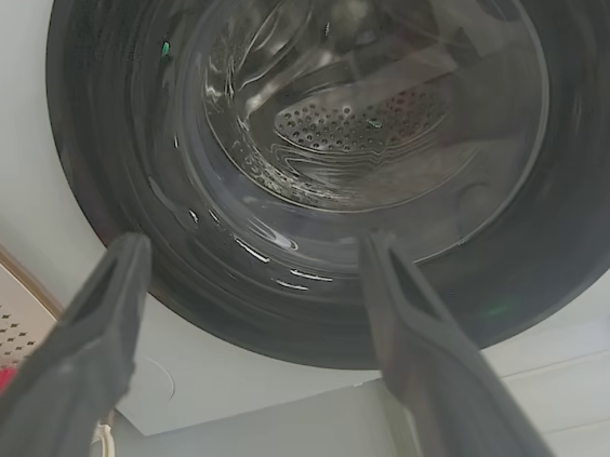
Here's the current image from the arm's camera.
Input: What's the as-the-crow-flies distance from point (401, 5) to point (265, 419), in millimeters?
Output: 896 millimeters
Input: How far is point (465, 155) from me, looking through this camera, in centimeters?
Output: 47.9 centimeters
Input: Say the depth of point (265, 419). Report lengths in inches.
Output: 43.1 inches
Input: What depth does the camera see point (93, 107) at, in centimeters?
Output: 42.3 centimeters
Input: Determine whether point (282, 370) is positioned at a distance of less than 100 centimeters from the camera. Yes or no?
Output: Yes
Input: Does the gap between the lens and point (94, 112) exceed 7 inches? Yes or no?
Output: Yes
